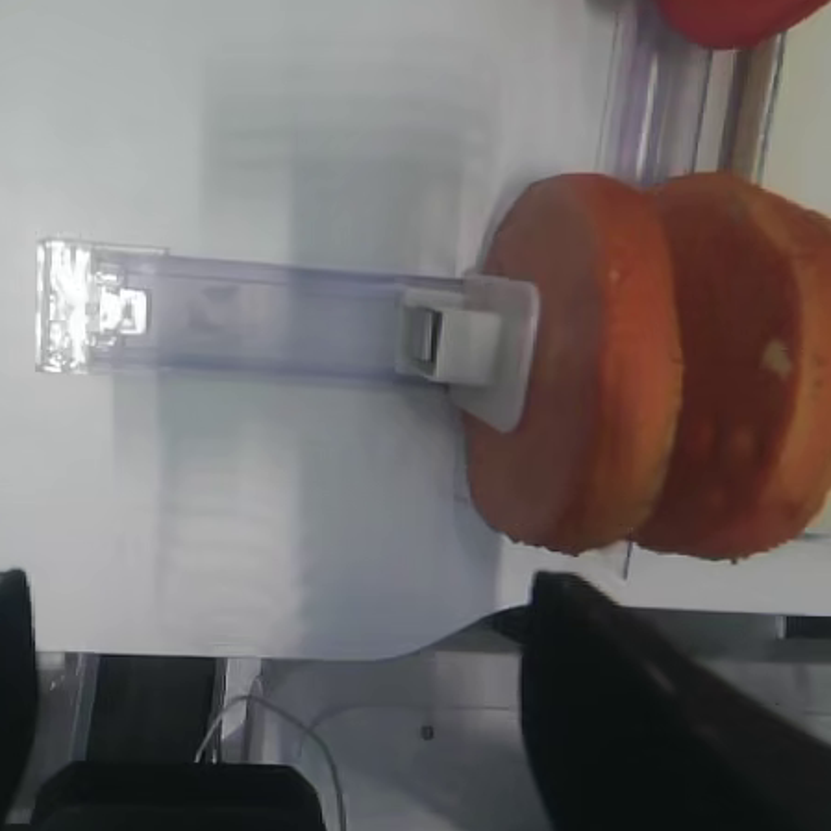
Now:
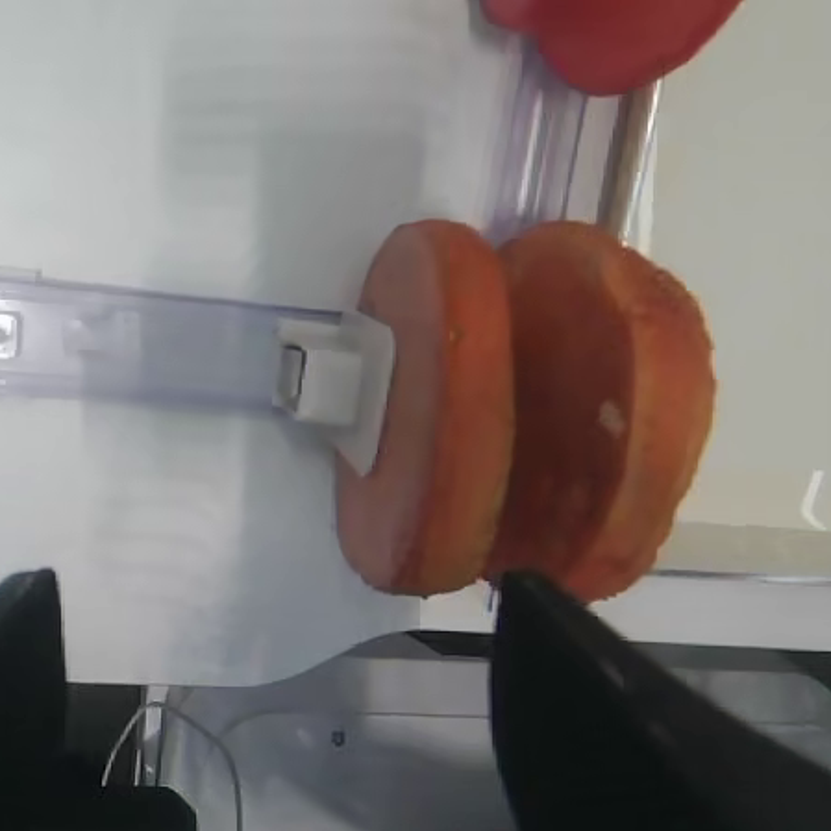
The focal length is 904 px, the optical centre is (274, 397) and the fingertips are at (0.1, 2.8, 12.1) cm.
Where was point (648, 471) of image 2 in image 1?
[821, 408]
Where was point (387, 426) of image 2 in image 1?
[534, 379]
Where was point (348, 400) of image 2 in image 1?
[486, 360]
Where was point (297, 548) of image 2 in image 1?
[417, 520]
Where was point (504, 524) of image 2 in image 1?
[672, 467]
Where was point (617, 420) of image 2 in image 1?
[783, 360]
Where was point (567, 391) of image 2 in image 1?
[720, 339]
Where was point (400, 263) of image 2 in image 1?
[539, 218]
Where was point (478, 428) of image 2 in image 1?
[646, 368]
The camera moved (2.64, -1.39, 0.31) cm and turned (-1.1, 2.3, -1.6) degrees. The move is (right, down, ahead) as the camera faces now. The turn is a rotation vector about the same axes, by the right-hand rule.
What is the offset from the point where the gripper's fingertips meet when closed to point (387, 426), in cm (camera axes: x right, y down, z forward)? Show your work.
In image 1: (534, 379)
Lens distortion: small
With the camera's turn undone = (534, 379) rotated by (1.1, -2.3, 1.6) degrees = (496, 369)
Parallax in x = 496 - 387 = 109 px
Pixels from centre = 496 - 274 = 222 px
Depth = (focal length × move right - pixels from centre × move ahead) / parallax = (904 × 2.64 - 222 × 0.31) / 109 = (2386.56 - 68.82) / 109 = 2317.74 / 109 = 21.3 cm
Right of the camera = (x - centre x) × depth / focal length = (387 - 274) × 21.3 / 904 = 2.7 cm
Down from the camera = (y - centre y) × depth / focal length = (426 - 397) × 21.3 / 904 = 0.7 cm
Offset = (right, down, depth) - fingertips = (2.7, 0.7, 21.3) - (0.1, 2.8, 12.1) = (2.6, -2.1, 9.2) cm
Between the fingers? no
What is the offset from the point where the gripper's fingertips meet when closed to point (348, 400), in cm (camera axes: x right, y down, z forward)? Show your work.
In image 1: (486, 360)
Lens distortion: small
With the camera's turn undone = (486, 360) rotated by (1.1, -2.3, 1.6) degrees = (449, 348)
Parallax in x = 449 - 348 = 101 px
Pixels from centre = 449 - 274 = 175 px
Depth = (focal length × move right - pixels from centre × move ahead) / parallax = (904 × 2.64 - 175 × 0.31) / 101 = (2386.56 - 54.25) / 101 = 2332.31 / 101 = 23.1 cm
Right of the camera = (x - centre x) × depth / focal length = (348 - 274) × 23.1 / 904 = 1.9 cm
Down from the camera = (y - centre y) × depth / focal length = (400 - 397) × 23.1 / 904 = 0.1 cm
Offset = (right, down, depth) - fingertips = (1.9, 0.1, 23.1) - (0.1, 2.8, 12.1) = (1.8, -2.7, 11.0) cm
Between the fingers? no
